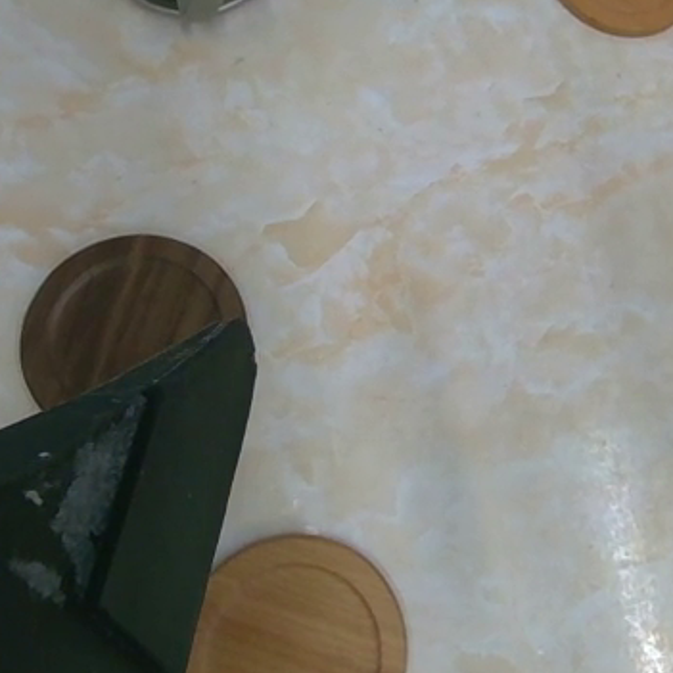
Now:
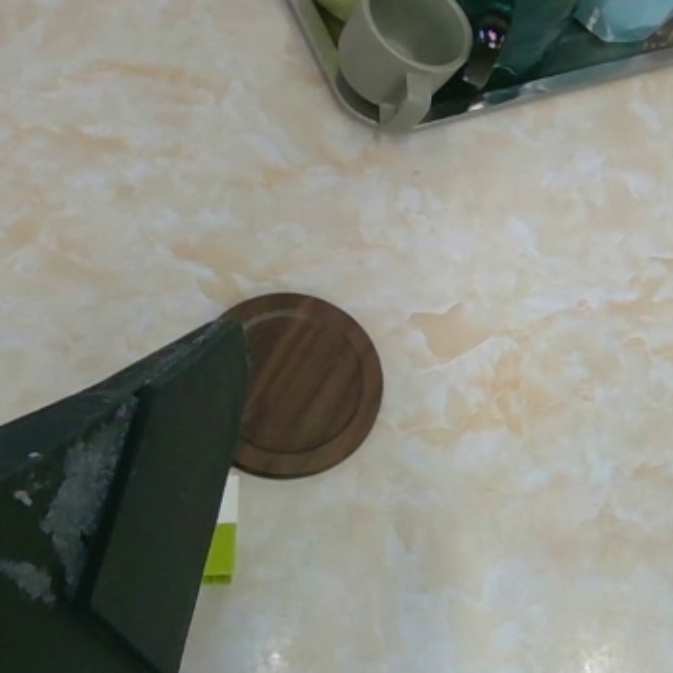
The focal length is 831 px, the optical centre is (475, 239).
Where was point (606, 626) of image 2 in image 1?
[532, 506]
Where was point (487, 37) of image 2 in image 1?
out of view
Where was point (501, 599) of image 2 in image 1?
[417, 507]
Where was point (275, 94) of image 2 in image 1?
[51, 2]
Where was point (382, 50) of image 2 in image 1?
out of view
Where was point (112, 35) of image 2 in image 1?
out of view
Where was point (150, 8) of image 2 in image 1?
out of view
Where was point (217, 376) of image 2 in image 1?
on the gripper
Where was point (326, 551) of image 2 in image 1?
hidden
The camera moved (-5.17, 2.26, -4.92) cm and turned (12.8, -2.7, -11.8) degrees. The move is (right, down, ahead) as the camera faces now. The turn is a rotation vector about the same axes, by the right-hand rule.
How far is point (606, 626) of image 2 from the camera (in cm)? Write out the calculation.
Match in image 1: (532, 506)
Lens distortion: small
With the camera's turn undone = (532, 506) rotated by (-12.8, 2.7, 11.8) degrees = (497, 742)
Shift in y = 742 − 626 = 116 px
Pixels from centre = 742 − 239 = 503 px
Depth = (focal length × move down − pixels from centre × move ahead) ÷ shift = (831 × 2.26 − 503 × (-4.92)) ÷ 116 = (1878.06 − (-2474.76)) ÷ 116 = 4352.82 ÷ 116 = 37.5 cm
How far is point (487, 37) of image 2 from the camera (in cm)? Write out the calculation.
Match in image 1: out of view, so can't triangulate
Estimated depth ≈ 44.6 cm
